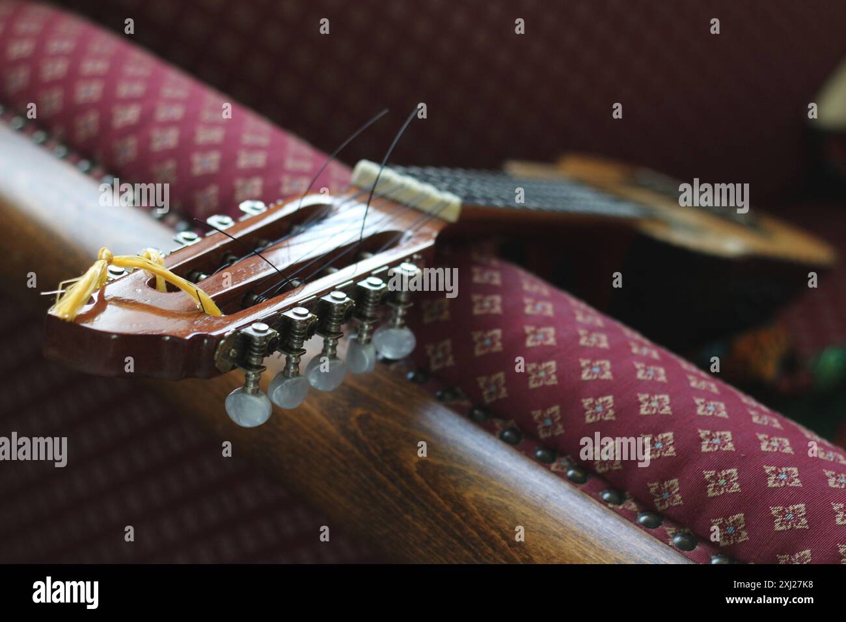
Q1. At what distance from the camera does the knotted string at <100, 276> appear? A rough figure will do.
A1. 41 centimeters

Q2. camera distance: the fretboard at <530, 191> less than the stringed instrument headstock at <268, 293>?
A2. no

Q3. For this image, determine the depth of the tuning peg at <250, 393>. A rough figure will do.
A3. 42 centimeters

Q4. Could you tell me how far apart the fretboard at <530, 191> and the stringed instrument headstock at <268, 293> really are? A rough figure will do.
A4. 30 centimeters

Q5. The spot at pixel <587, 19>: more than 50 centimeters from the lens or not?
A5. yes

